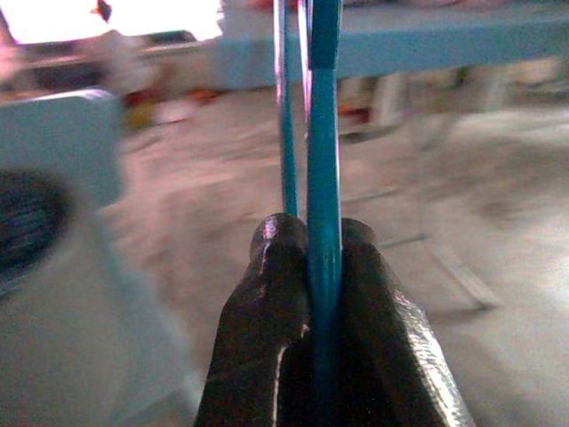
For the spot at x=327, y=27 versus the spot at x=532, y=386, closer to the camera is the spot at x=327, y=27.
For the spot at x=487, y=345 versus the spot at x=309, y=221, closer to the camera is the spot at x=309, y=221.
The z-distance from the camera to the spot at x=309, y=359 is 60 mm.
The camera depth at the spot at x=333, y=42 is 79 mm.
Along the camera's viewing axis, the spot at x=298, y=294 is 63 mm out.
The vector from the spot at x=487, y=345 to the spot at x=309, y=359 has a length of 979 mm.
